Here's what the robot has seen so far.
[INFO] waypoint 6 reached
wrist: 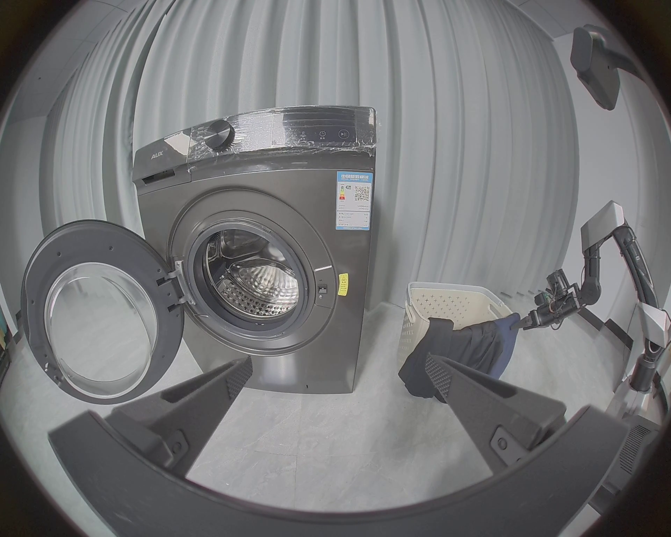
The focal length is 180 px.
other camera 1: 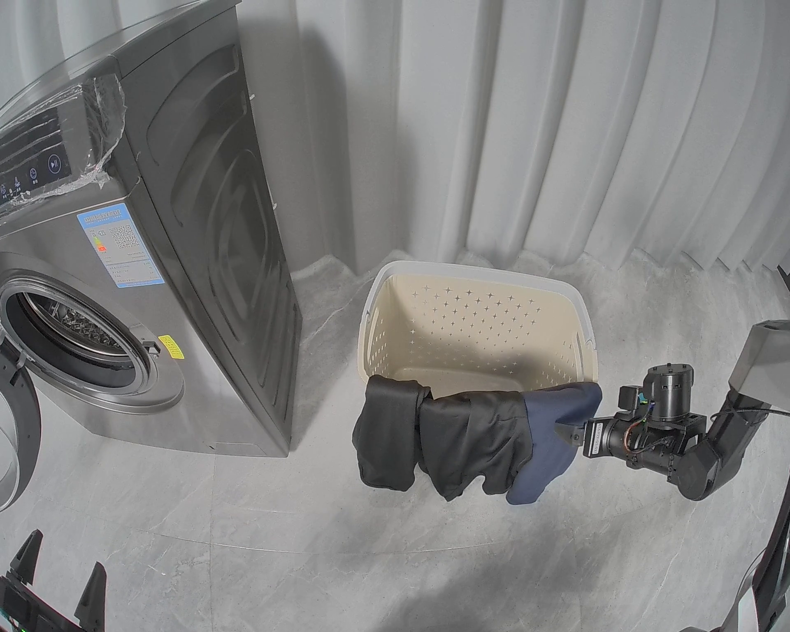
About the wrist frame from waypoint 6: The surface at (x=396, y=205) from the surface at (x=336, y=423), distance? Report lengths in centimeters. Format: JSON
{"value_cm": 101.4}
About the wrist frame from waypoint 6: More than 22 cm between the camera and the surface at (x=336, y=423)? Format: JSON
{"value": true}
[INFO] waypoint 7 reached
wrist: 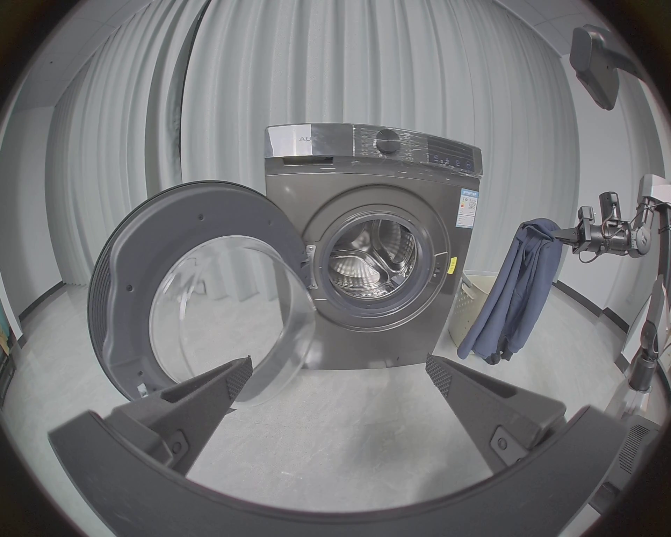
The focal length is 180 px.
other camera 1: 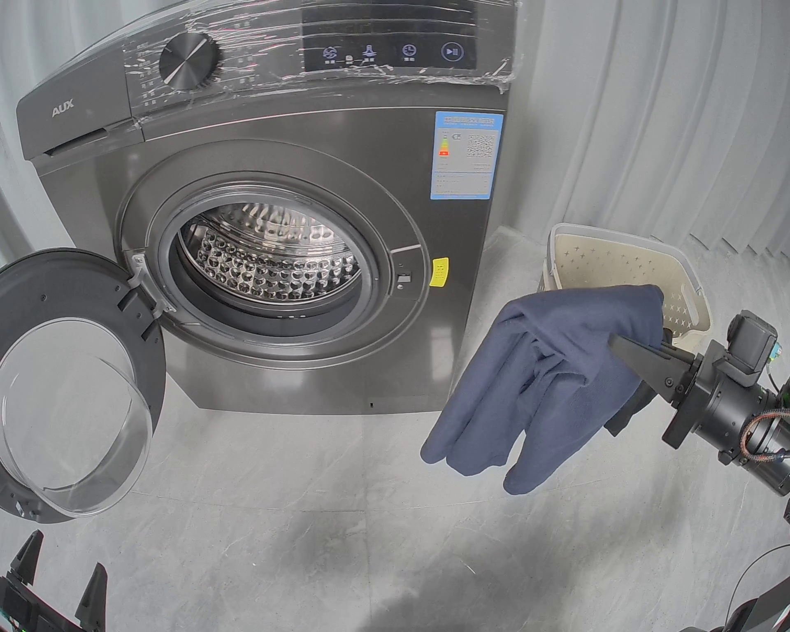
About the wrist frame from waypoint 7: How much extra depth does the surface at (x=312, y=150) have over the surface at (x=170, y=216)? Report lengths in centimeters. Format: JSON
{"value_cm": 20.1}
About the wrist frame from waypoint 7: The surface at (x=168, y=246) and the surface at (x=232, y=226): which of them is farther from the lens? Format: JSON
{"value": "surface at (x=232, y=226)"}
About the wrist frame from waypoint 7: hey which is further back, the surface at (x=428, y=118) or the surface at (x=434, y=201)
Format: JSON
{"value": "surface at (x=428, y=118)"}
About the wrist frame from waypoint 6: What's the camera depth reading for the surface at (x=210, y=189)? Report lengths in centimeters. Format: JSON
{"value_cm": 31.1}
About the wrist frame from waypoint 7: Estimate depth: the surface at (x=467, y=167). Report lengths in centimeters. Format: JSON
{"value_cm": 38.1}
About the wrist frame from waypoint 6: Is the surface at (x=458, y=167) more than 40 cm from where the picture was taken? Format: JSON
{"value": true}
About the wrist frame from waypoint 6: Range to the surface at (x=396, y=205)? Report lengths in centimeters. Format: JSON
{"value_cm": 92.2}
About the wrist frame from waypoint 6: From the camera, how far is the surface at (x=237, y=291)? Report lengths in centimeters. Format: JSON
{"value_cm": 61.2}
